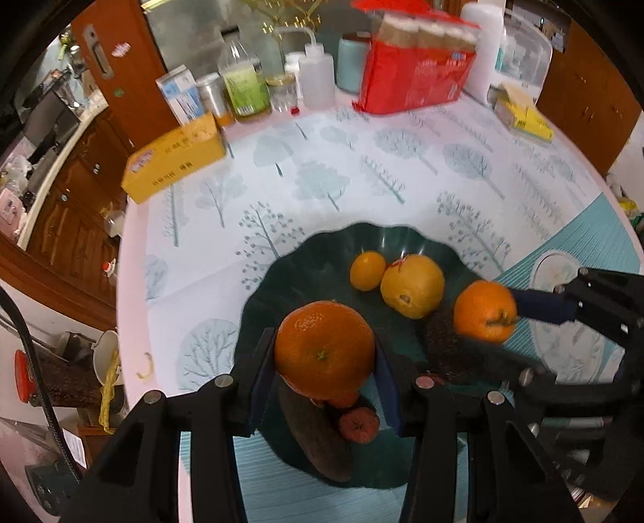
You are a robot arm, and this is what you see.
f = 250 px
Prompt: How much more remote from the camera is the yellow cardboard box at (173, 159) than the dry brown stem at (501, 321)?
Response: about 20.0 cm

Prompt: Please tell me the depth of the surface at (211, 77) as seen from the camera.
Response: about 29.6 cm

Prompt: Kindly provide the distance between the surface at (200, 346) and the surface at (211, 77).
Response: about 42.4 cm

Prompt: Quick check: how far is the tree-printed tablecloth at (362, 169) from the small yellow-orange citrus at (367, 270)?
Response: about 16.7 cm

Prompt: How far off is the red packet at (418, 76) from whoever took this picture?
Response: about 29.1 cm

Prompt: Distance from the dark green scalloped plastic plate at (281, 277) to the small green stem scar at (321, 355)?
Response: about 14.2 cm

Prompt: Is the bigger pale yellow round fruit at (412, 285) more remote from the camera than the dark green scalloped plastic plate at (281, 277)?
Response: no

